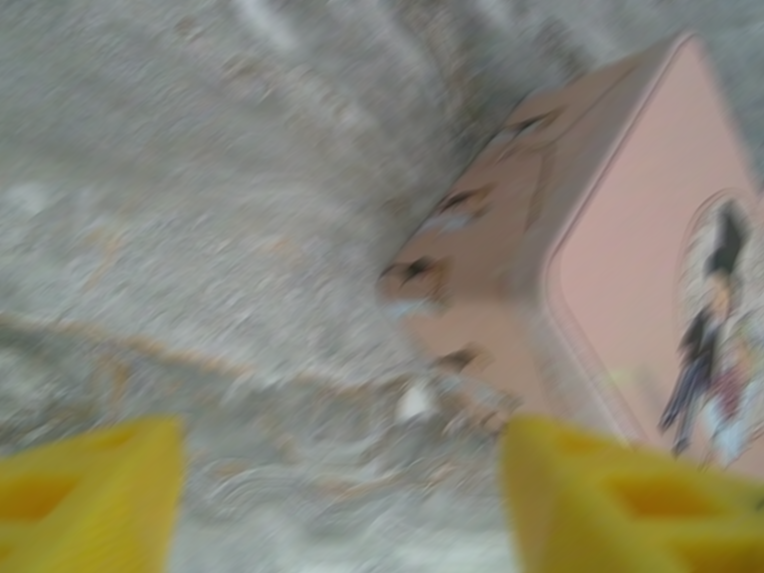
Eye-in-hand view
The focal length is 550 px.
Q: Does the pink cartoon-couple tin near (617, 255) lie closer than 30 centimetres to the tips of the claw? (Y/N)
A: Y
